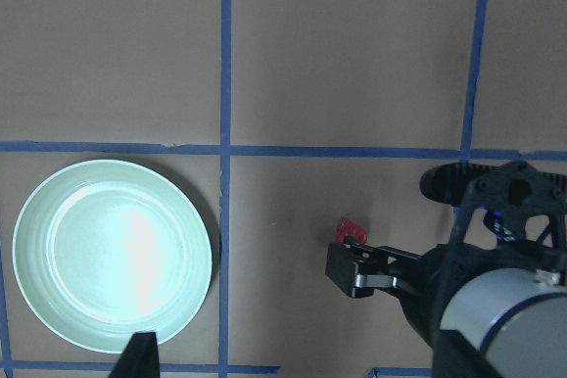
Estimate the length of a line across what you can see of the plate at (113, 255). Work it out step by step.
Actual span ≈ 19.8 cm
Opposite edges: (16, 276), (207, 233)
Span in pixels = sqrt((207 - 16)^2 + (276 - 233)^2) = 196 px
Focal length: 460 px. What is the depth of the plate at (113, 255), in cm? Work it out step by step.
Distance from the camera = focal length * actual span / span in pixels = 460 * 19.8 / 196 = 46.5 cm
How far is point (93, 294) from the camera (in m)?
0.48
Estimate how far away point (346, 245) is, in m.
0.40
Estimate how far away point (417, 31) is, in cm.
43.1
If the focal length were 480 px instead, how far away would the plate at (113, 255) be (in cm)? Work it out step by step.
Distance from the camera = focal length * actual span / span in pixels = 480 * 19.8 / 196 = 48.5 cm
